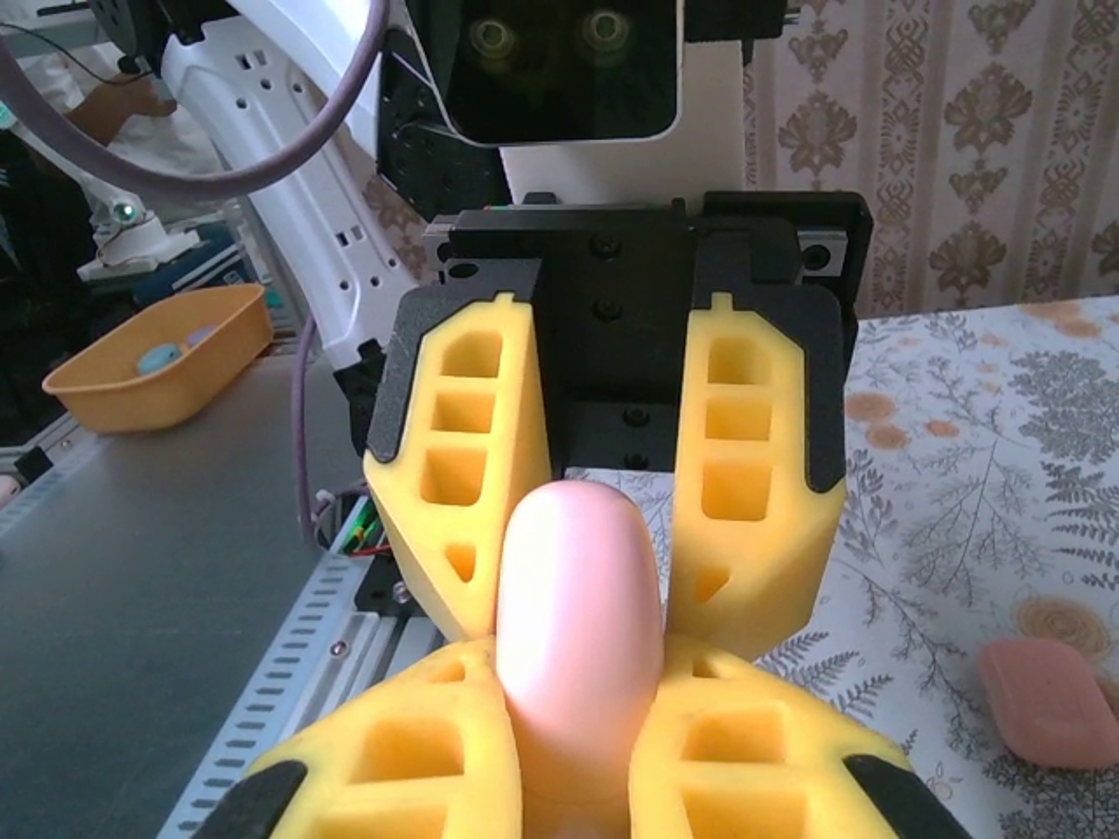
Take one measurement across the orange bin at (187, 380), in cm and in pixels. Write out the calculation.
Actual size ≈ 23.5 cm
Edges: (80, 422), (263, 297)
Size in the image = √((263 - 80)² + (422 - 297)²) = 222 px
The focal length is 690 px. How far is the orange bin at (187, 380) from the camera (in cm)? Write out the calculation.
Depth = focal length · actual size / size in the image = 690 · 23.5 / 222 = 73.0 cm
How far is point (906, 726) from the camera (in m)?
0.32
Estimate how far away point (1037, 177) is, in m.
0.61
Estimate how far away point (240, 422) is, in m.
0.70
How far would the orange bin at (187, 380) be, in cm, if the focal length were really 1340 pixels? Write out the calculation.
Depth = focal length · actual size / size in the image = 1340 · 23.5 / 222 = 141.8 cm
